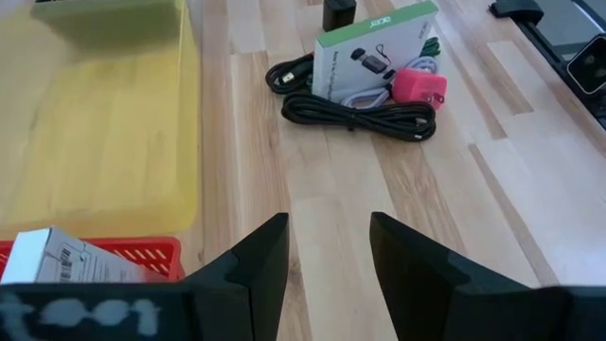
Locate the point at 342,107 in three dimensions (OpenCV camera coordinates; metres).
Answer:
(0.036, -0.064, 0.295)

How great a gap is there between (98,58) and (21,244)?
0.318m

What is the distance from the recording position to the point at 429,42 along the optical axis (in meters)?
0.355

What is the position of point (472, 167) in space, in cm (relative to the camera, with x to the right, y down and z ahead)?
(15.6, -0.6, 28.4)

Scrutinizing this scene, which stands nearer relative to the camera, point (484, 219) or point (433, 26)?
point (484, 219)

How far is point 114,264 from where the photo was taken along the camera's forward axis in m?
0.172

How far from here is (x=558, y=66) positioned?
0.343 m

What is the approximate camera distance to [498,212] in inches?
10.31

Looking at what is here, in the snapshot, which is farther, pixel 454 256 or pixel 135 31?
pixel 135 31

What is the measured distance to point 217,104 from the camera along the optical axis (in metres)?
0.329

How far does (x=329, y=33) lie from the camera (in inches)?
10.00

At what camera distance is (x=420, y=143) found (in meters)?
0.299

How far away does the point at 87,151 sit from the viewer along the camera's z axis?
0.301 metres

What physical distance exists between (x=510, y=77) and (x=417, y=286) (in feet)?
1.194

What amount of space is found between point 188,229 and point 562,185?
0.333 meters

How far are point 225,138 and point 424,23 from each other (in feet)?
0.705

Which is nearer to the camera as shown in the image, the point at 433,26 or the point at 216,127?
the point at 216,127

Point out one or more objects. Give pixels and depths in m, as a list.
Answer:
- green-edged white box (373,52): 0.275 m
